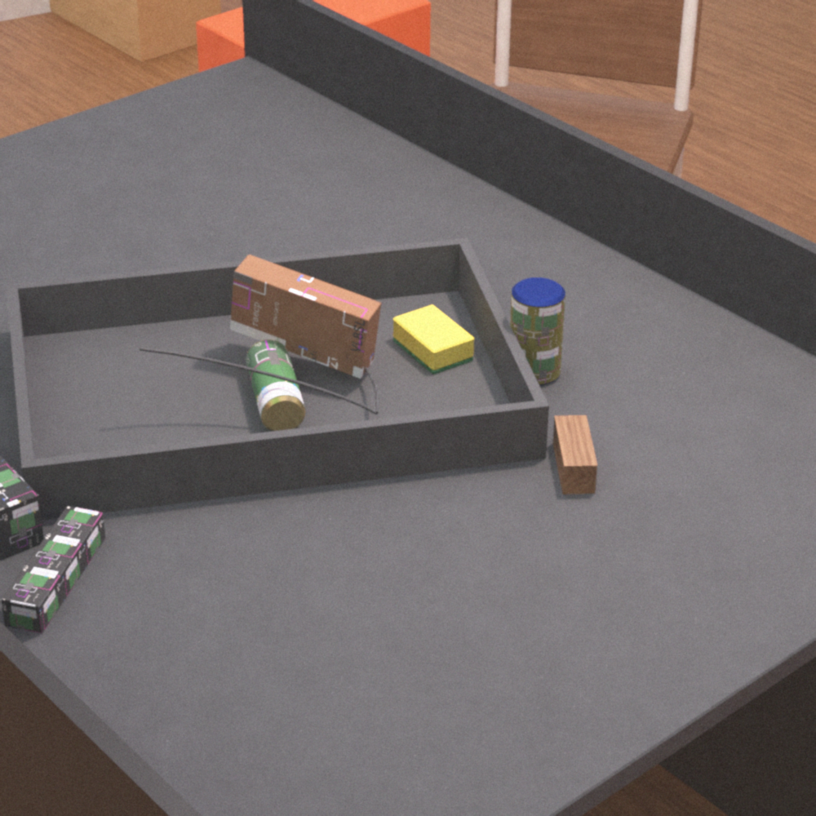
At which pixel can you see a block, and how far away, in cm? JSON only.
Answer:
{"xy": [574, 454], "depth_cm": 219.5}

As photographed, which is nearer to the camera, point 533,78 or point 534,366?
point 534,366

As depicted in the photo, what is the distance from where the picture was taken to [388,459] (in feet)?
7.245

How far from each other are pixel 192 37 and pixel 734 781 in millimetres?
3048

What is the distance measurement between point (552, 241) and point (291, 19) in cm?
66.1

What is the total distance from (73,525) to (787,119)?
3.274m

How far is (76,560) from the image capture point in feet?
6.735

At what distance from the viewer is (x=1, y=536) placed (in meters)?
2.077

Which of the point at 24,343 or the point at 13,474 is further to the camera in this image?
the point at 24,343

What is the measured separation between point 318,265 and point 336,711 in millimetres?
767

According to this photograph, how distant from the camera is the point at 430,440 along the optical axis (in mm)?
2206

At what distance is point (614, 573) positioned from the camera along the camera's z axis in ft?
6.837

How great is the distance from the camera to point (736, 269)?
2.495 m

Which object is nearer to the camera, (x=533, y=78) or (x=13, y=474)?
(x=13, y=474)

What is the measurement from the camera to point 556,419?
225.4cm

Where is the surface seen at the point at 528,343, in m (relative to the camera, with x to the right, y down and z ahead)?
(0.147, -0.079, 2.345)

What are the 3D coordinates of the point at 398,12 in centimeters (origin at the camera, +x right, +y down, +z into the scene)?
(-2.0, -85.5, 415.7)

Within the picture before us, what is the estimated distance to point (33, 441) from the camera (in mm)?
2232
